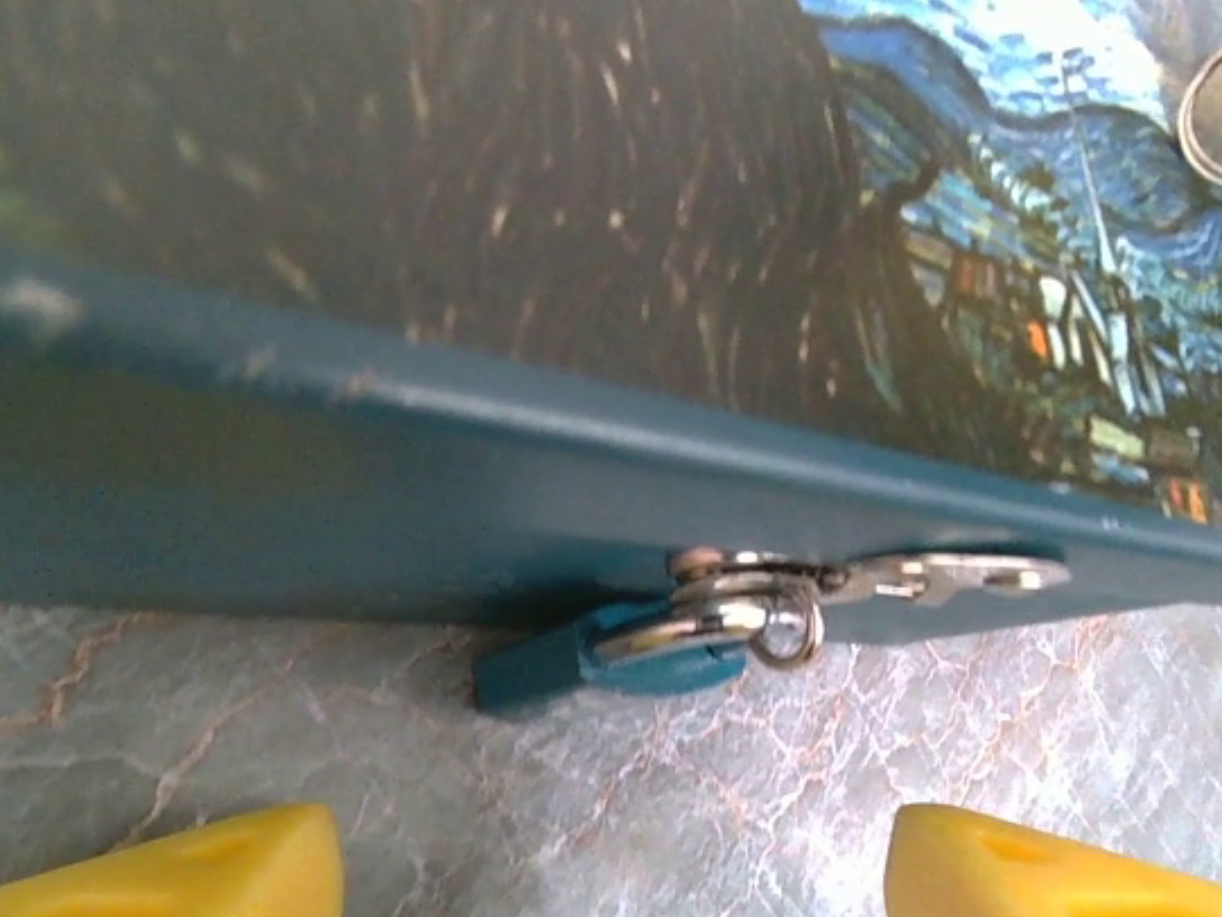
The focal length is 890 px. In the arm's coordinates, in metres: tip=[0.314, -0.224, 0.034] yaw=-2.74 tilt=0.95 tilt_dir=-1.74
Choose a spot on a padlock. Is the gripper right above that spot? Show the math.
Padlock: at (611, 658)
Going straight down, the gripper lands at: (502, 838)
Error right in the image ~ -0.004 m
Error up in the image ~ 0.019 m
Image right, in the arm's axes = (cos(yaw), sin(yaw)) = (cos(-2.74), sin(-2.74)) = (-0.920, -0.391)
Image up, in the arm's axes = (-sin(yaw), cos(yaw)) = (0.391, -0.920)
Move = error right * image right + error up * image up = -0.004 * (-0.920, -0.391) + 0.019 * (0.391, -0.920) = (0.011, -0.016) m
Goal = tip + move = (0.314, -0.224) + (0.011, -0.016) = (0.325, -0.240) m
Length of the move = sqrt(0.011**2 + (-0.016)**2) = 0.019 m
Lined up (within 0.02 m)? 0.019 < 0.02, so yes
